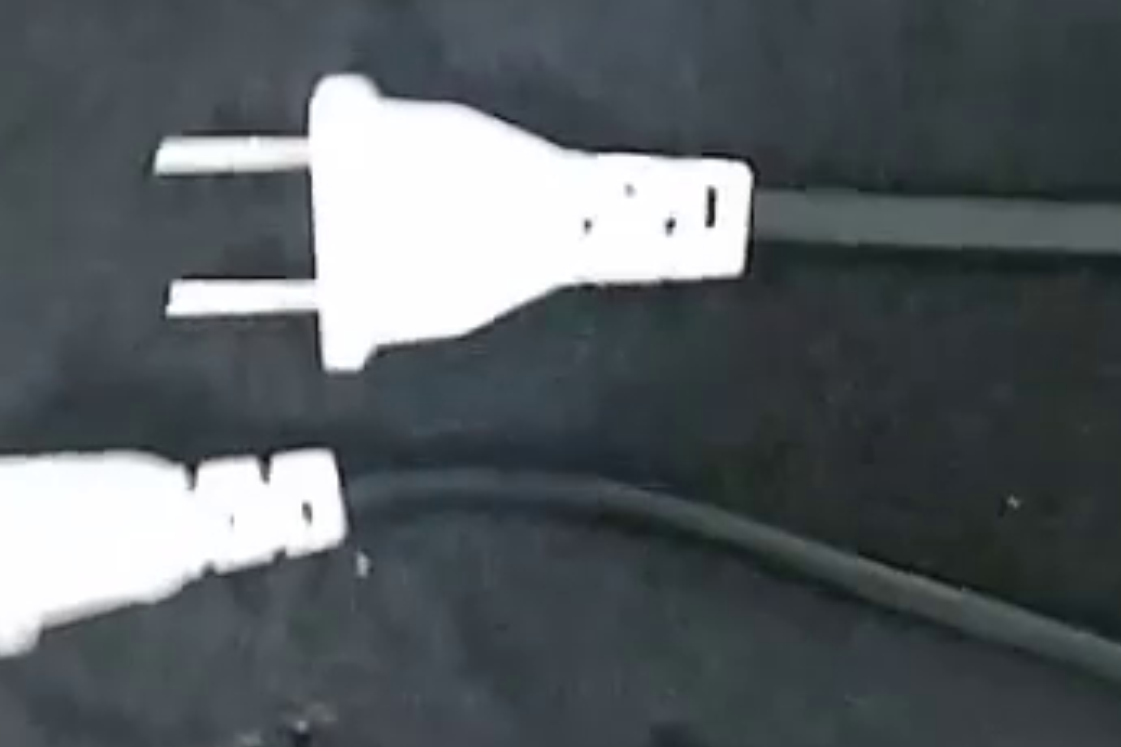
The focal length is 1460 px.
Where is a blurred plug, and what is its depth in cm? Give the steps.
Position in the image: (69, 537)
Edge pixels: (58, 623), (62, 451)
Span in pixels = √((62 − 58)² + (623 − 451)²) = 172 px
True span ≈ 1.8 cm
Distance = focal length × true span / span in pixels = 1460 × 1.8 / 172 = 15.3 cm
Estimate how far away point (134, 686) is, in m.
0.156
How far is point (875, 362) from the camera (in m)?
0.139
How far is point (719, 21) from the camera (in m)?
0.131
